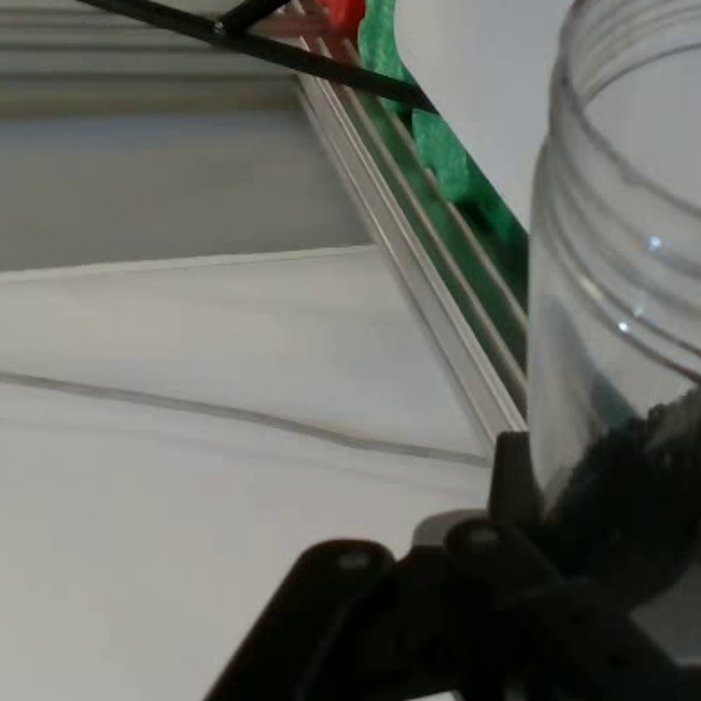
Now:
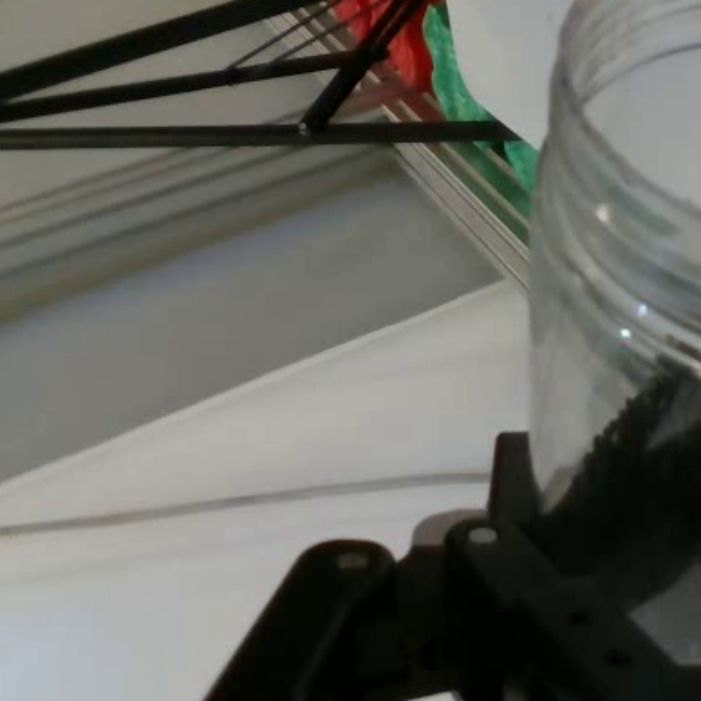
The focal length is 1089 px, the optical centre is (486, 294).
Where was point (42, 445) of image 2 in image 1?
out of view
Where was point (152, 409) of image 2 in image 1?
out of view
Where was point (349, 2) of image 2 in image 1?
out of view
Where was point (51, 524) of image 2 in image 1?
out of view
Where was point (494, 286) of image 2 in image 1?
[362, 247]
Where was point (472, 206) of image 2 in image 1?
[362, 163]
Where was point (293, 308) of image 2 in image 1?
[149, 207]
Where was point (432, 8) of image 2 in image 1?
out of view
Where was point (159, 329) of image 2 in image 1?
[0, 186]
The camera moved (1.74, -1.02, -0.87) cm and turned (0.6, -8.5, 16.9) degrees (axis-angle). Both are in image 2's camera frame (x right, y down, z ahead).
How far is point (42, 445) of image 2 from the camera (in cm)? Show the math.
Match in image 1: out of view, so can't triangulate
Estimated depth ≈ 90.2 cm
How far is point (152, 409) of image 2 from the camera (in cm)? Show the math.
Match in image 1: out of view, so can't triangulate
Estimated depth ≈ 92.0 cm
